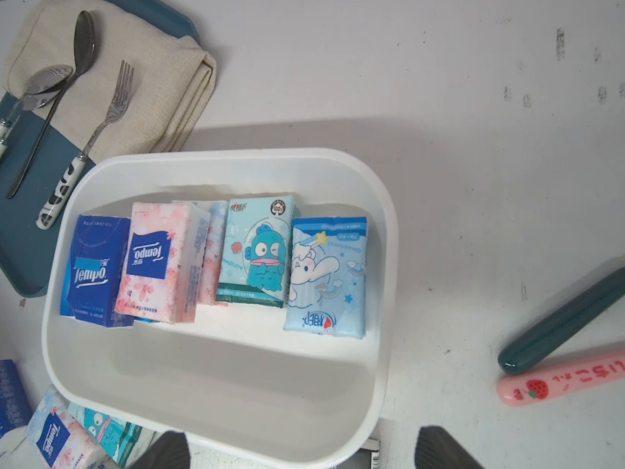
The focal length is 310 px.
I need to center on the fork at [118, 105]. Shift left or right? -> left
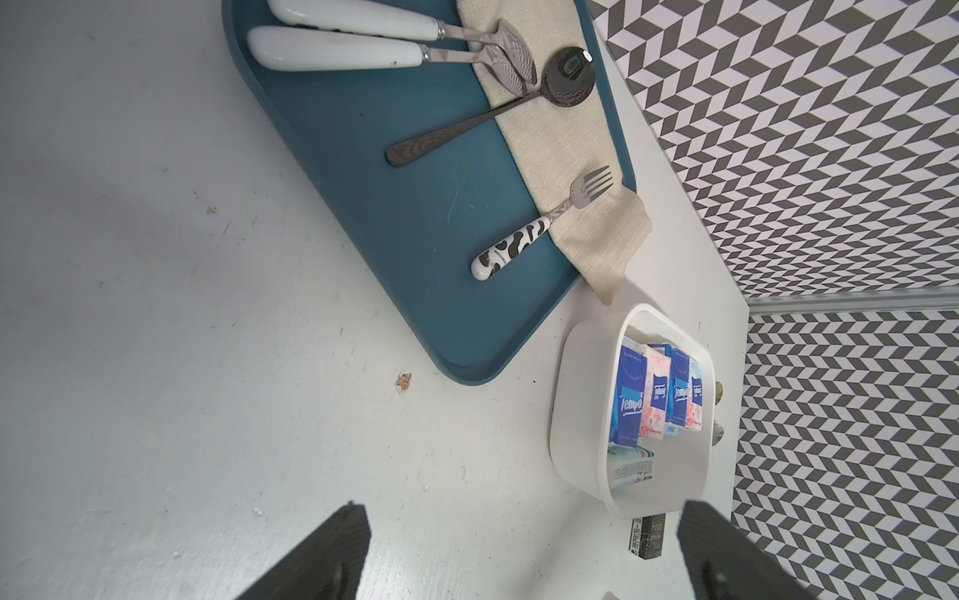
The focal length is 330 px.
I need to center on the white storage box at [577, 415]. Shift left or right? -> right
